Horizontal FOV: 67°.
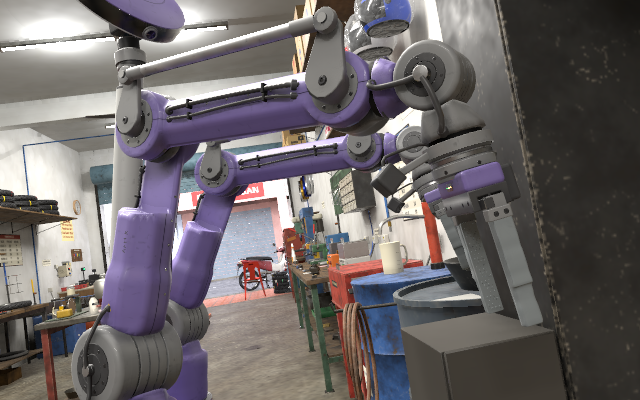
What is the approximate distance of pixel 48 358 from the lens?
3.328 m

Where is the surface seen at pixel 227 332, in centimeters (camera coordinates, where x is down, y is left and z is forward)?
(186.0, 129.8, 675.6)

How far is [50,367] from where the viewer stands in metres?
3.324

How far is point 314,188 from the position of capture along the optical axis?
830.0 centimetres

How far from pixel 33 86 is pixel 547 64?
23.730 ft

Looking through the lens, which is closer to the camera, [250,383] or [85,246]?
[250,383]

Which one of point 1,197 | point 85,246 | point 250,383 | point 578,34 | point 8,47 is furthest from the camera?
point 85,246

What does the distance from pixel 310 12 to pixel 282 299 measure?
6.908 meters

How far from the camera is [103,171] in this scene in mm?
9812

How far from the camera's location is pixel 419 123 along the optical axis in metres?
2.745

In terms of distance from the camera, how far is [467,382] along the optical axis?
0.541 m

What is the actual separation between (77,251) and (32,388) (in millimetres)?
4583

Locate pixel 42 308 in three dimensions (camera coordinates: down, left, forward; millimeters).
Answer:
(1392, 3561, 6177)

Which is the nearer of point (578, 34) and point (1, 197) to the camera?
point (578, 34)

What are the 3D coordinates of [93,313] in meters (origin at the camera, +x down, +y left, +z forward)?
(0.816, 1.628, 3.459)

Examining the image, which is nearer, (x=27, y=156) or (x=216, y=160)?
(x=216, y=160)

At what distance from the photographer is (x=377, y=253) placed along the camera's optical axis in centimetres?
427.0

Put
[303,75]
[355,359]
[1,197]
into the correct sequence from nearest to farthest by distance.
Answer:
[303,75], [355,359], [1,197]

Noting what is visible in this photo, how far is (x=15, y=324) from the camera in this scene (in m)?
6.748

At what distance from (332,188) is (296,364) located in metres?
2.474

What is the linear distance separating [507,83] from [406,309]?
893 mm

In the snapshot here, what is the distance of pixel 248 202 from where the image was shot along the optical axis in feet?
68.695

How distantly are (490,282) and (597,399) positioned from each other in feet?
0.667
